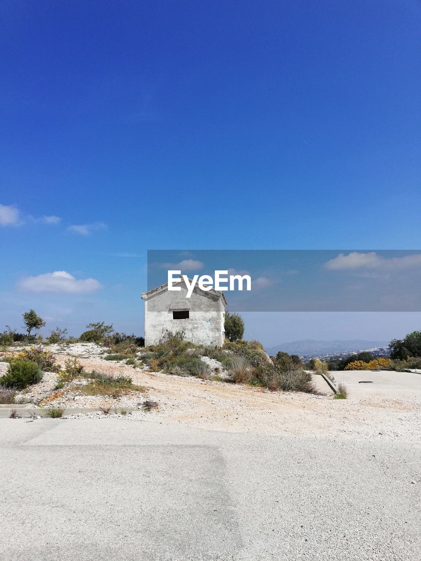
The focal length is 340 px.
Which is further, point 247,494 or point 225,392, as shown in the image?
point 225,392

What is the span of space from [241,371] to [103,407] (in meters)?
6.80

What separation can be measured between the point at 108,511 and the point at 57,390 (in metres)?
7.11

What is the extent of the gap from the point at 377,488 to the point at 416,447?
2.27m

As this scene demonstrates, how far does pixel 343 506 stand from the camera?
3.95 m

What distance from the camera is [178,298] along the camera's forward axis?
81.4ft

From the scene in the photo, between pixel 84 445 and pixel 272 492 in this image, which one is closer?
pixel 272 492

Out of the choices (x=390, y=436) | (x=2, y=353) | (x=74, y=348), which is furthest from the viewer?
(x=74, y=348)

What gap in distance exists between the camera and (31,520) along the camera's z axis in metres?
3.60

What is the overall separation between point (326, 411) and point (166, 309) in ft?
54.9

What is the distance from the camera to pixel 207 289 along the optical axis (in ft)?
81.6

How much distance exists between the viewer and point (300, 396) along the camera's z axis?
1178cm

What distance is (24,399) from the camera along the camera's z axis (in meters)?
9.43

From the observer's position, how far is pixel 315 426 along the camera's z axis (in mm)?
7605

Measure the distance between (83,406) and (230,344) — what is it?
59.1 feet

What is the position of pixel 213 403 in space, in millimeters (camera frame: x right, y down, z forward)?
(81, 3510, 9766)

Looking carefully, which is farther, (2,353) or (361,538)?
(2,353)

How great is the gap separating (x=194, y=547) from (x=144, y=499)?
3.63 ft

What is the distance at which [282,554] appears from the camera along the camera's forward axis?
3.11 metres

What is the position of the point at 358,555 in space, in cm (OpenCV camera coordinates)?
(135, 250, 310)

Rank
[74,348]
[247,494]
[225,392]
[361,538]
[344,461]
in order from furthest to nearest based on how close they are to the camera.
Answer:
[74,348]
[225,392]
[344,461]
[247,494]
[361,538]

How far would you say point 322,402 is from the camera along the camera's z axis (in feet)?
35.1

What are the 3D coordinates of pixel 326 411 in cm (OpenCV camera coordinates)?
(316, 355, 928)
